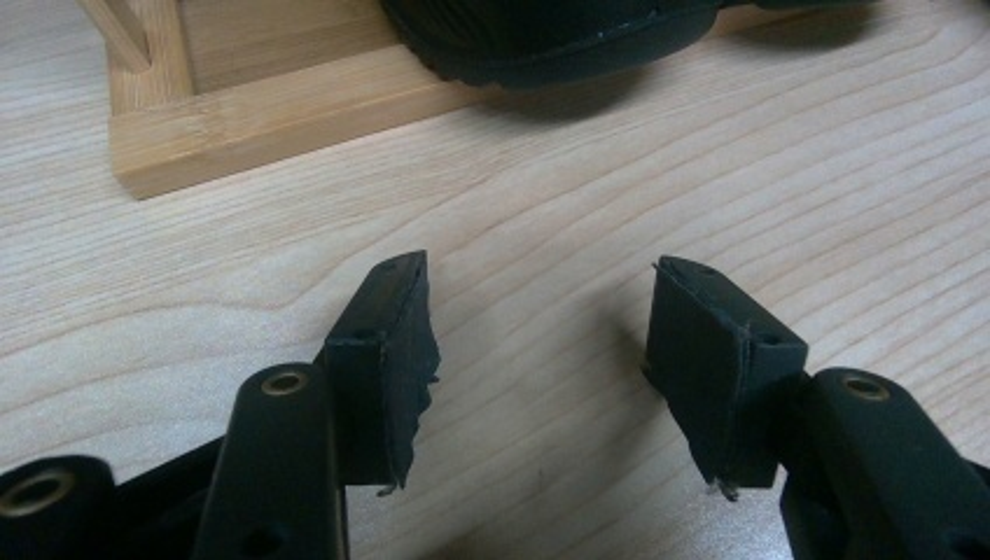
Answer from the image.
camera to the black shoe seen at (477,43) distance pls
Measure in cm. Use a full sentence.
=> The black shoe seen at (477,43) sits 11.9 cm from the camera.
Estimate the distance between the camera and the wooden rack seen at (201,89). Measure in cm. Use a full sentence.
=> The distance from the camera to the wooden rack seen at (201,89) is 13.9 cm.
